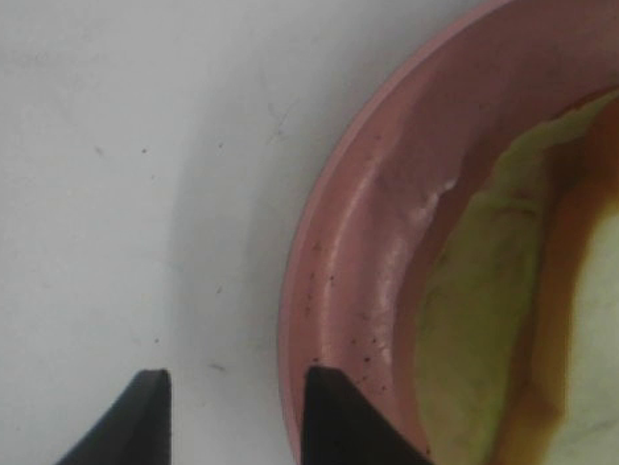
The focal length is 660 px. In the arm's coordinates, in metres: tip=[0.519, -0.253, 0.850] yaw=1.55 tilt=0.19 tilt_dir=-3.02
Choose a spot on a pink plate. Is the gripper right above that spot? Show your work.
Pink plate: pixel (569, 35)
Where the gripper would land: (238, 283)
Offset right in the image ≈ 0.095 m
Offset up in the image ≈ 0.080 m
Image right, in the arm's axes = (cos(yaw), sin(yaw)) = (cos(1.55), sin(1.55)) = (0.021, 1.000)
Image up, in the arm's axes = (-sin(yaw), cos(yaw)) = (-1.000, 0.021)
Move = offset right × image right + offset up × image up = 0.095 × (0.021, 1.000) + 0.080 × (-1.000, 0.021) = (-0.078, 0.097) m
Goal = tip + move = (0.519, -0.253) + (-0.078, 0.097) = (0.441, -0.156) m
Distance to move = √((-0.078)² + 0.097²) = 0.124 m
Lined up (within 0.02 m)? 0.124 ≥ 0.02, so no
